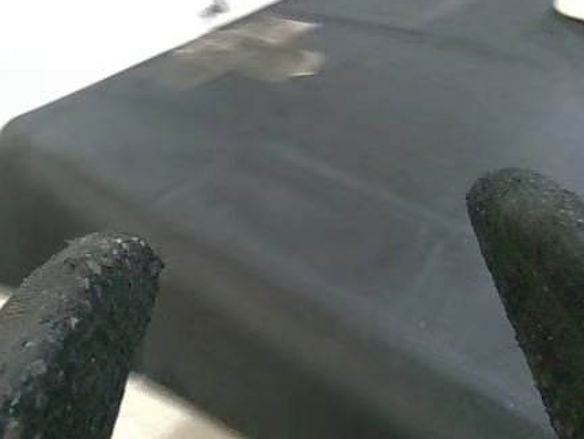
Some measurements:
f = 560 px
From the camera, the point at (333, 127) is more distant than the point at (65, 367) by 10.6 in.
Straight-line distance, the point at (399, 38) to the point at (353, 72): 2.7 in.
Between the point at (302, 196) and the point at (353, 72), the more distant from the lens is the point at (353, 72).
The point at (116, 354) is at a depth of 3.2 in.
